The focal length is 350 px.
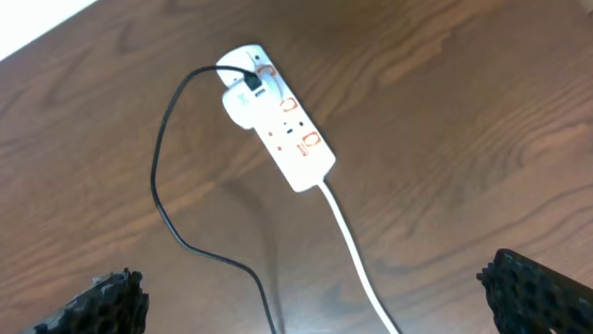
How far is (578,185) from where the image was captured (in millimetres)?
409

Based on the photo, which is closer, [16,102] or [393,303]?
[393,303]

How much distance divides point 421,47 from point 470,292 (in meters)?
0.314

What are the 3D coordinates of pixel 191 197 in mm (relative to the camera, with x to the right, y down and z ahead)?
(-140, 41, 464)

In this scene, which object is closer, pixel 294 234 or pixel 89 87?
pixel 294 234

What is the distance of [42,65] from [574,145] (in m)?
0.740

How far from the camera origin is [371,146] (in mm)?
445

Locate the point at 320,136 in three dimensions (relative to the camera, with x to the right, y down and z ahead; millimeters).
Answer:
(32, -40, 455)

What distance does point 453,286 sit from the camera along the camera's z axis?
41.1 cm

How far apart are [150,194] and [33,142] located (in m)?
0.200

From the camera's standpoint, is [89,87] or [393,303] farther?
[89,87]

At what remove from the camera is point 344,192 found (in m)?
0.441

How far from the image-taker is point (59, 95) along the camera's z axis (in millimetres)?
510

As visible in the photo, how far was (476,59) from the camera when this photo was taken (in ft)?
1.458

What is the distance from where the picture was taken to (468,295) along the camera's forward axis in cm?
40.6

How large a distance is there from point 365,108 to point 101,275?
0.414 meters

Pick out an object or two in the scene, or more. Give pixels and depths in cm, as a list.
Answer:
- white power-strip socket (284, 127): 43.6 cm

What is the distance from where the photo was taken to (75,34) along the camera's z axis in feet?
1.713
